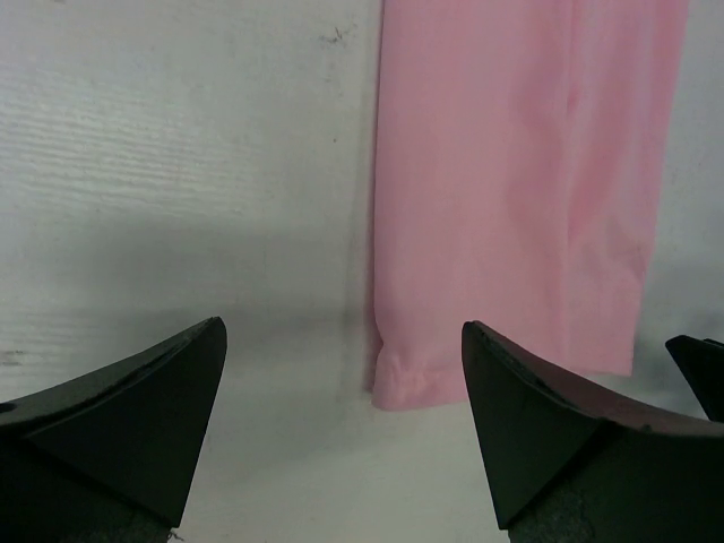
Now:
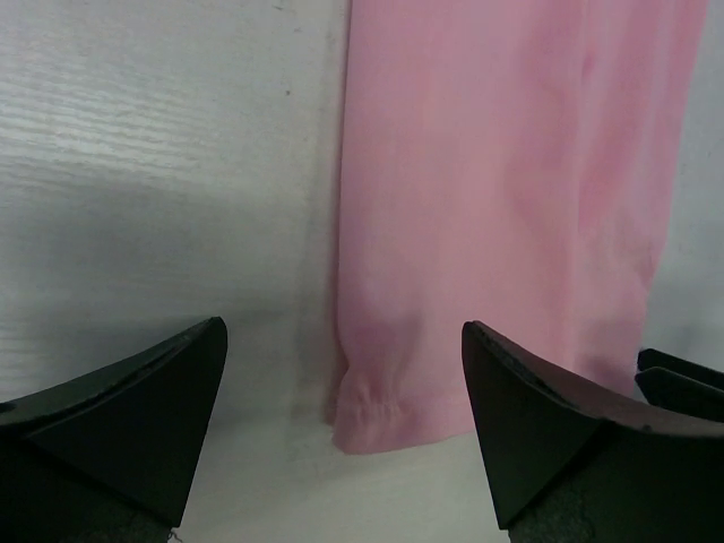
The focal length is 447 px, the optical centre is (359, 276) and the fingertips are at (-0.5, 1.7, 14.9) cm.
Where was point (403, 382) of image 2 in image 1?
[427, 355]
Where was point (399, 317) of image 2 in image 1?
[423, 305]
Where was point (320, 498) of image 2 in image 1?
[363, 451]
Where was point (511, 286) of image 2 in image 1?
[513, 283]
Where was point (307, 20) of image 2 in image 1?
[347, 87]
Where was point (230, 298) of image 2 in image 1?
[284, 295]
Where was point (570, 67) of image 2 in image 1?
[554, 106]
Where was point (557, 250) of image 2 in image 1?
[551, 254]
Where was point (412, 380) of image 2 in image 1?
[434, 354]
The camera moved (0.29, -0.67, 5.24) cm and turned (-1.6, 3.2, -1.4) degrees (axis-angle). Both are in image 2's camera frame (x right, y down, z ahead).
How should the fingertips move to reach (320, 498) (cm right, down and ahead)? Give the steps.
Match in image 1: (363, 451)
Lens distortion: small
Without the rotation = (363, 451) rotated by (1.6, -3.2, 1.4) degrees = (334, 437)
Shift in y = 437 − 498 = -61 px
Pixels from centre = 437 − 276 = 161 px
Depth = (focal length × move down − pixels from centre × move ahead) / shift = (447 × (-0.67) − 161 × 5.24) / (-61) = (-299.49 − 843.64) / (-61) = -1143.13 / (-61) = 18.7 cm
Right of the camera = (x − centre x) × depth / focal length = (320 − 359) × 18.7 / 447 = -1.6 cm
Down from the camera = (y − centre y) × depth / focal length = (498 − 276) × 18.7 / 447 = 9.3 cm
From the fingertips = (right, down, depth) − fingertips = (-1.6, 9.3, 18.7) − (-0.5, 1.7, 14.9) = (-1.1, 7.6, 3.8) cm
Would the fingertips close on that exact spot? no
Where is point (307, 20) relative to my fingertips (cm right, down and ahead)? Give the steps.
Match in image 1: (347, 87)
Lens distortion: small
Without the rotation = (347, 87) rotated by (1.6, -3.2, 1.4) degrees = (327, 71)
Shift in y = 71 − 20 = 51 px
Pixels from centre = 71 − 276 = -205 px
Depth = (focal length × move down − pixels from centre × move ahead) / shift = (447 × (-0.67) − (-205) × 5.24) / 51 = (-299.49 − (-1074.2)) / 51 = 774.71 / 51 = 15.2 cm
Right of the camera = (x − centre x) × depth / focal length = (307 − 359) × 15.2 / 447 = -1.8 cm
Down from the camera = (y − centre y) × depth / focal length = (20 − 276) × 15.2 / 447 = -8.7 cm
From the fingertips = (right, down, depth) − fingertips = (-1.8, -8.7, 15.2) − (-0.5, 1.7, 14.9) = (-1.3, -10.4, 0.3) cm
Would the fingertips close on that exact spot? no
